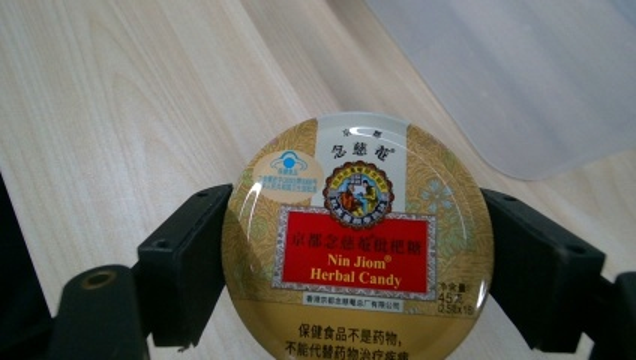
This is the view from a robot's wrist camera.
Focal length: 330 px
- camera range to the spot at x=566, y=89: 17cm
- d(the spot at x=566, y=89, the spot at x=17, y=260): 31cm
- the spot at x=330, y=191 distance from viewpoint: 8cm
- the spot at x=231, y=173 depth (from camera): 16cm
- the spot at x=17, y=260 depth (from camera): 17cm
